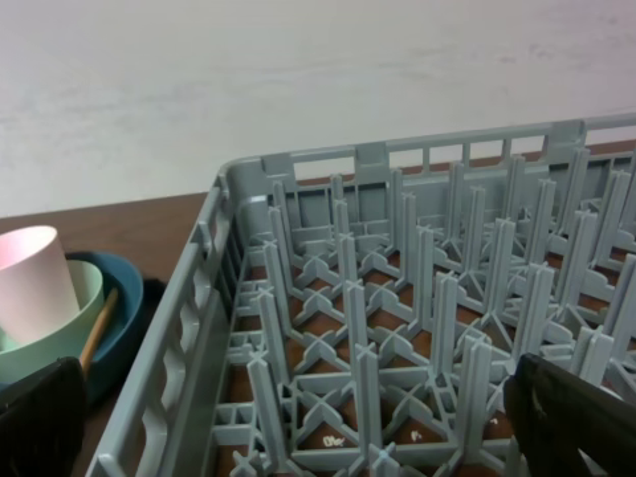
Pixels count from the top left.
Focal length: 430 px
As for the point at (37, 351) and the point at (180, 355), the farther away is the point at (37, 351).
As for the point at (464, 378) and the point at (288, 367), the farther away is the point at (288, 367).
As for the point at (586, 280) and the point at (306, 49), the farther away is the point at (306, 49).
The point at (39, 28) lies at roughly 49 cm from the camera.
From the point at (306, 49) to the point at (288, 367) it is 39 cm.
